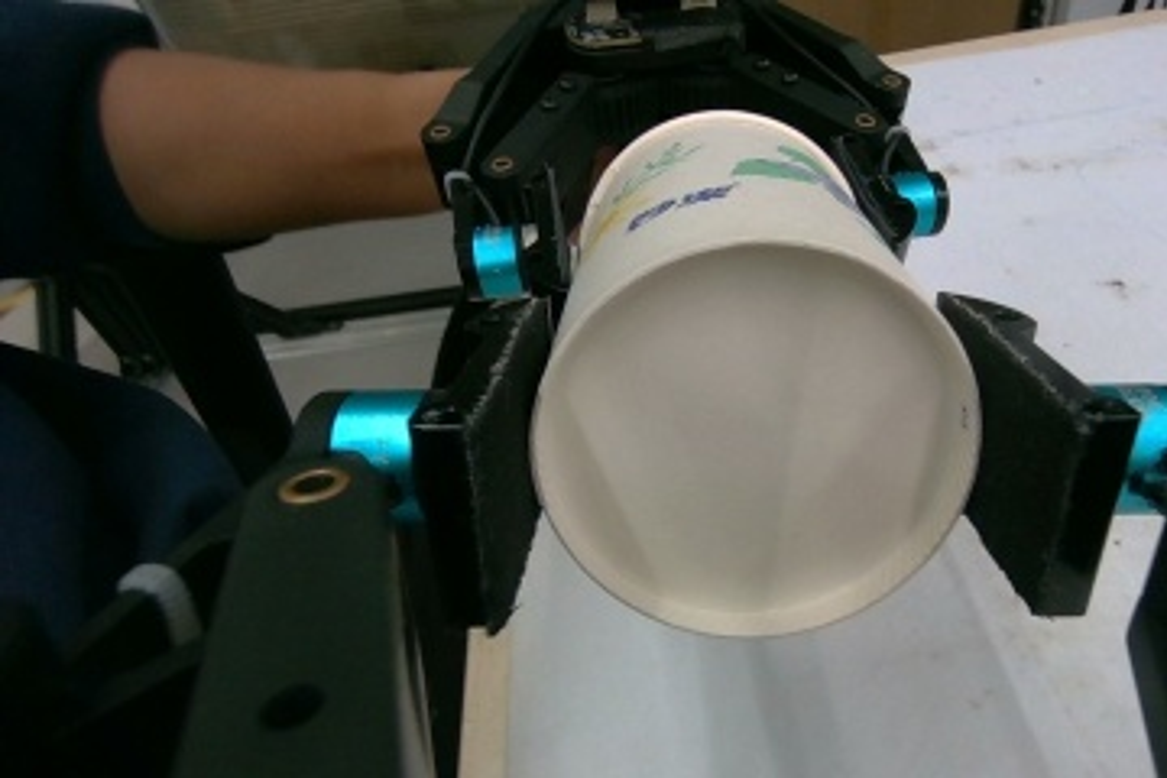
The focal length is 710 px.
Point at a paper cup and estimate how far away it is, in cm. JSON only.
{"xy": [756, 432], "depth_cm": 8.3}
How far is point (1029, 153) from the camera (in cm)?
40.1
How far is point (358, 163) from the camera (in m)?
0.301
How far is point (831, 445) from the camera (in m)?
0.084
